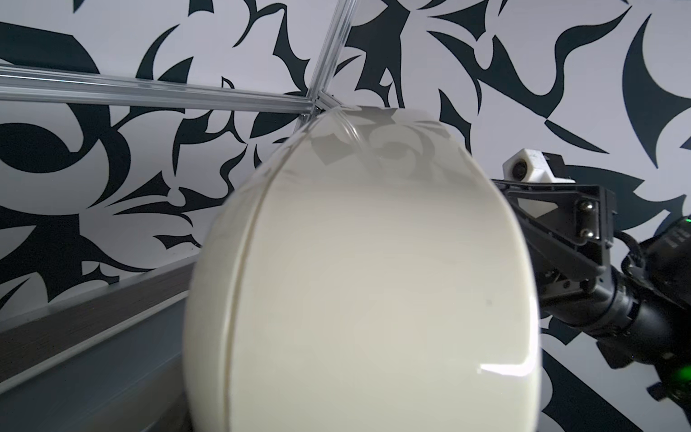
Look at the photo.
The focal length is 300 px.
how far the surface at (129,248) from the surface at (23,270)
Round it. 0.17 meters
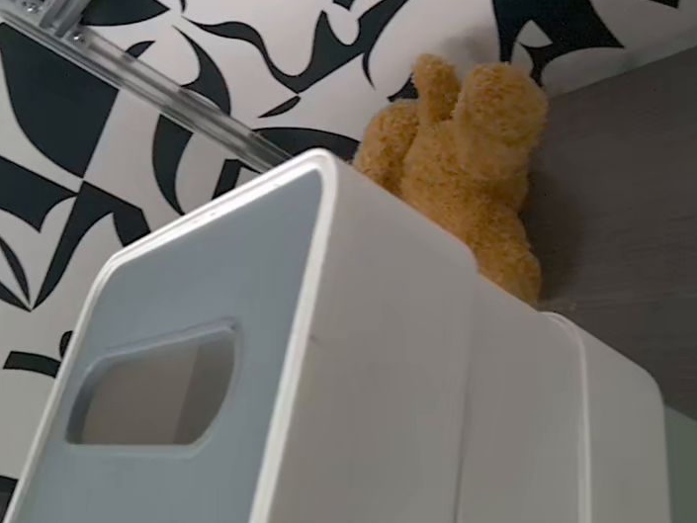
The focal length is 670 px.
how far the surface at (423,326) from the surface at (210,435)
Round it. 0.06 meters
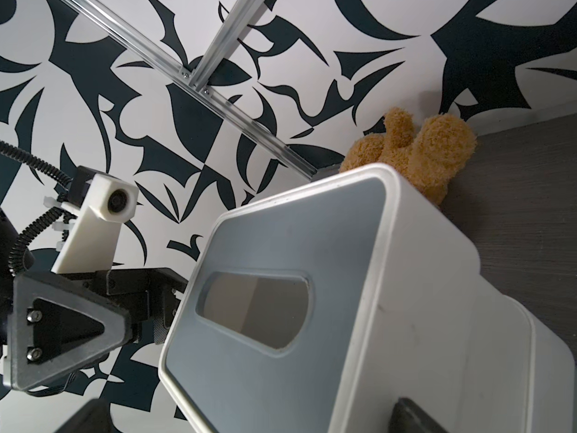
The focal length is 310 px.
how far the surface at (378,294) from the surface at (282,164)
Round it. 0.85 meters
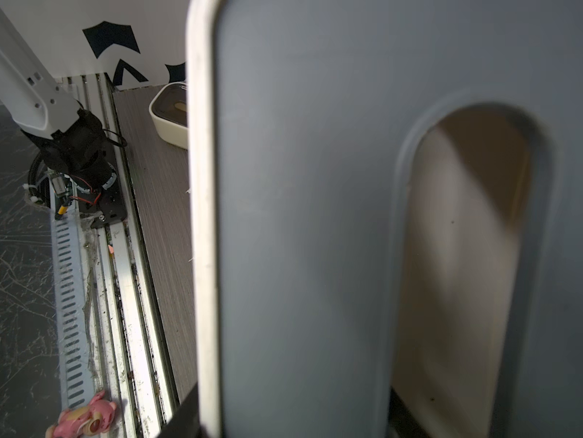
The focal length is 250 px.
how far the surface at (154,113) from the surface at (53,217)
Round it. 0.26 meters
